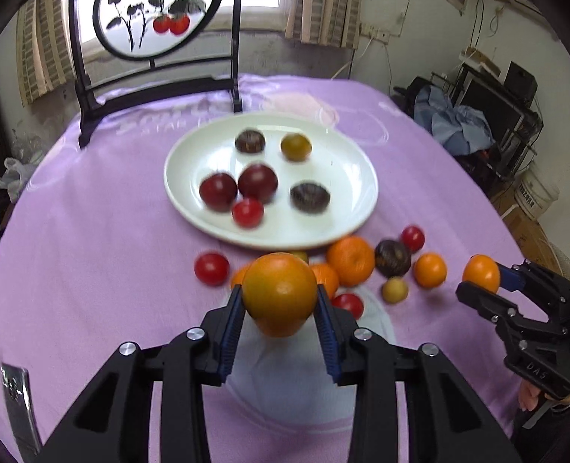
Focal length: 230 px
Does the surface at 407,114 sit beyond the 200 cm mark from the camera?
No

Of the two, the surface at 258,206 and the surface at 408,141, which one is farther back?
The surface at 408,141

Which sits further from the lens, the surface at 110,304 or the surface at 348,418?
The surface at 110,304

